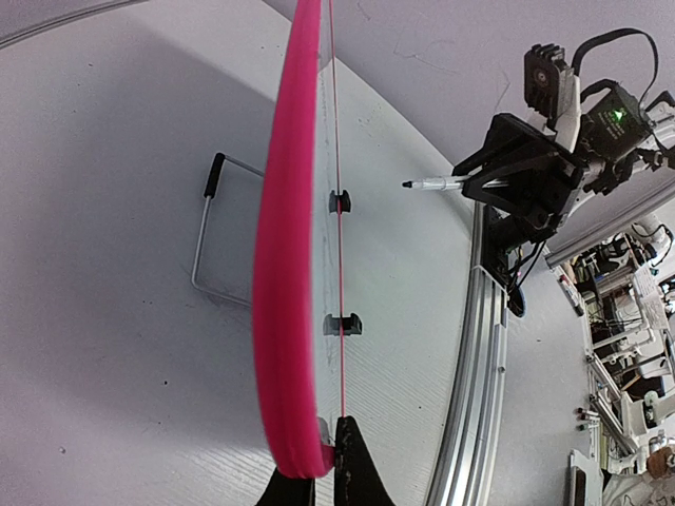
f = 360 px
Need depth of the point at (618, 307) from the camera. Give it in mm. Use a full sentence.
From where the picture was taken, the point at (618, 307) is about 2801 millimetres away.

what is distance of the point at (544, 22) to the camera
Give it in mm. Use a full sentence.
The distance between the camera and the point at (544, 22) comes out to 518 millimetres.

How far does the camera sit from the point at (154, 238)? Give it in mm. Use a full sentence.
The camera sees the point at (154, 238) at a depth of 291 millimetres.

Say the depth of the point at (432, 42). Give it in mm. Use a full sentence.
The distance between the lens and the point at (432, 42) is 631 millimetres.

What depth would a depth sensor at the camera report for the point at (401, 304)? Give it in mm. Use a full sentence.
The photo places the point at (401, 304) at a depth of 434 millimetres.

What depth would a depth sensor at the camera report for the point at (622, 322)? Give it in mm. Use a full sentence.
The camera sees the point at (622, 322) at a depth of 2662 millimetres.

